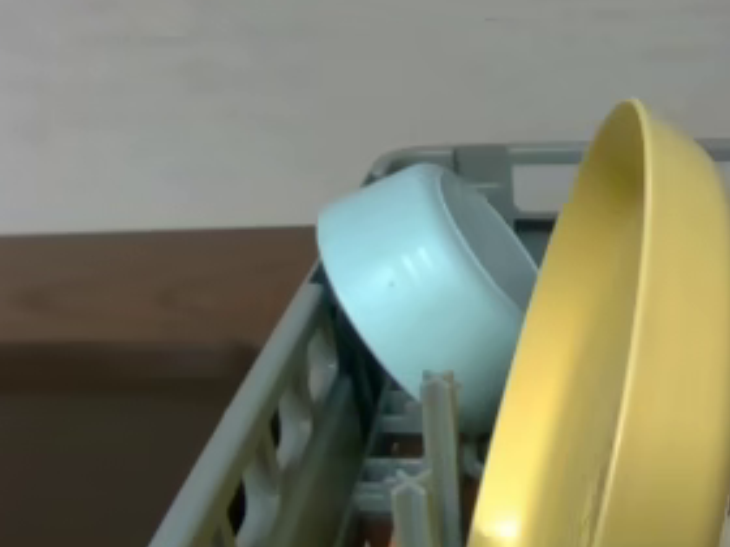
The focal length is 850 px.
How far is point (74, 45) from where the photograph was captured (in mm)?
606

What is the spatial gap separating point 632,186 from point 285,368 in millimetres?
127

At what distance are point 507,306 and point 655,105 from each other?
30.0 cm

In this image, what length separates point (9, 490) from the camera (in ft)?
1.310

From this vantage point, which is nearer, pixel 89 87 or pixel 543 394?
pixel 543 394

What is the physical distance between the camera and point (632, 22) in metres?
0.532

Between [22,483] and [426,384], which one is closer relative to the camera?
[426,384]

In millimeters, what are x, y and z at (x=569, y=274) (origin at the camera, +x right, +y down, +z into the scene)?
(64, 0, 256)

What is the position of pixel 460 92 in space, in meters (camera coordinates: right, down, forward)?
(0.065, -0.120, 0.569)

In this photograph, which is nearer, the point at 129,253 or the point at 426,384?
the point at 426,384

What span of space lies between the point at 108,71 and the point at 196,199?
4.02 inches

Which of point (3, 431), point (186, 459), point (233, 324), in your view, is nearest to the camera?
point (186, 459)

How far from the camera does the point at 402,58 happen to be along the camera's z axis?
567 millimetres

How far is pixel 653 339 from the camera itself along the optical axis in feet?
0.392

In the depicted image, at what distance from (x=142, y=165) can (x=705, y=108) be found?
0.394 meters

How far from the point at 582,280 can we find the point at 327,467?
0.396 feet

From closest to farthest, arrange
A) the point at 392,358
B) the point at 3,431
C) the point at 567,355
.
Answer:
1. the point at 567,355
2. the point at 392,358
3. the point at 3,431

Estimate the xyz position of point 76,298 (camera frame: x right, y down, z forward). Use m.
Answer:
(-0.183, 0.017, 0.575)

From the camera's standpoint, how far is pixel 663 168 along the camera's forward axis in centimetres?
14.5

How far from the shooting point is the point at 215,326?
1.693 ft

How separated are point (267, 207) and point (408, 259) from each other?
1.078 ft

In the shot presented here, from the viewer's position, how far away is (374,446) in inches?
14.57

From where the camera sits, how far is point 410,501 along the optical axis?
22.9cm
